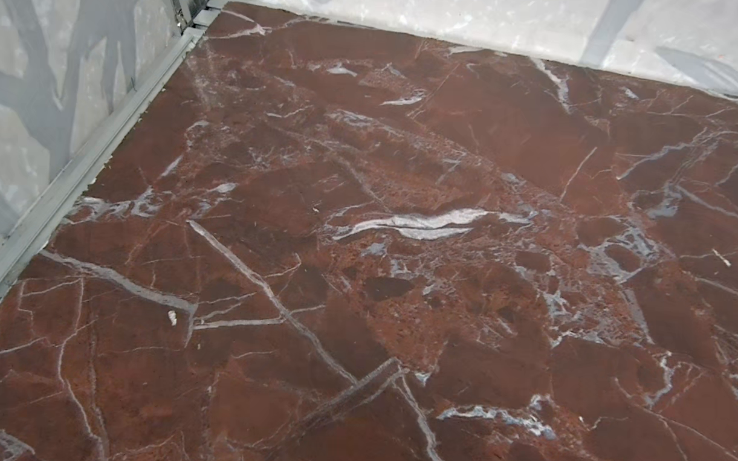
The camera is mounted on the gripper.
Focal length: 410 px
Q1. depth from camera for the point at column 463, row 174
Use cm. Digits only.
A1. 29.0

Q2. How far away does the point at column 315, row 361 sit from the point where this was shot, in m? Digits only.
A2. 0.206

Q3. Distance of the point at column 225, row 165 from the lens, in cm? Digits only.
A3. 27.6

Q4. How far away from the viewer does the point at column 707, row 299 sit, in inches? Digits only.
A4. 9.9

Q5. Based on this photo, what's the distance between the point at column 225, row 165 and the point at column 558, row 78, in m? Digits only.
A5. 0.270

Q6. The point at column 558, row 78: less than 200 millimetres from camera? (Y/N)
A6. N

